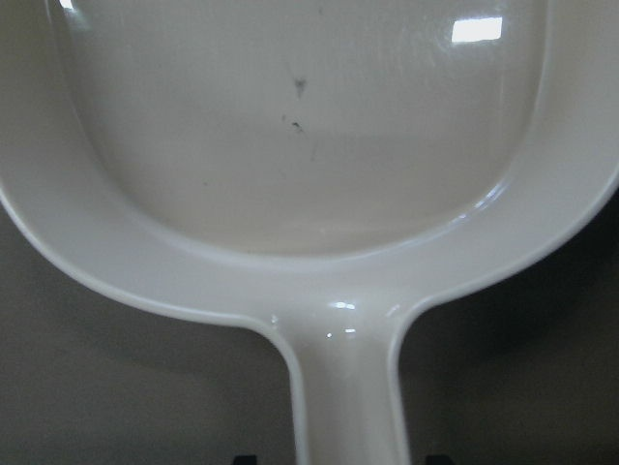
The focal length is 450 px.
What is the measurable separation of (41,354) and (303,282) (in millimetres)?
113

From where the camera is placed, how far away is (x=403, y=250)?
0.182 m

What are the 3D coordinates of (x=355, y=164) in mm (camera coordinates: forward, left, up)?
(185, -19, 29)

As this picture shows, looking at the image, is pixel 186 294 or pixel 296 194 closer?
pixel 186 294

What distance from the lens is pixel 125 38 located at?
0.185m

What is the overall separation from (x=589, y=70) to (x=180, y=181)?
16.7 cm

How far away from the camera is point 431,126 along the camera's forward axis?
0.185 m

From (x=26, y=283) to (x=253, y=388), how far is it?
4.05 inches

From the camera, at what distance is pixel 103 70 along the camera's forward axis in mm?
185

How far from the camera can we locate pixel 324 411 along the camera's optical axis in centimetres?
13.9

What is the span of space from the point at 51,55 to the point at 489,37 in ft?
0.591

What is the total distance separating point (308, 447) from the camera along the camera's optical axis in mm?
138

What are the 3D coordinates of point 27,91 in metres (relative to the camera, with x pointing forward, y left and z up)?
(0.177, 0.111, 0.057)

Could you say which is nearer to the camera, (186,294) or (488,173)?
(186,294)

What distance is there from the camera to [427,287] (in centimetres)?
15.9

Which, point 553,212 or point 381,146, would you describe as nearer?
point 553,212

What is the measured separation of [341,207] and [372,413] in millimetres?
81

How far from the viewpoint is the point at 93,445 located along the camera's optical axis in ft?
0.603

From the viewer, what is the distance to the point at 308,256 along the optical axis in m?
0.183

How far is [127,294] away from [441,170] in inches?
5.07

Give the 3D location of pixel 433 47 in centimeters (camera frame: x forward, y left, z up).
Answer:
(18.5, -5.1, 7.7)
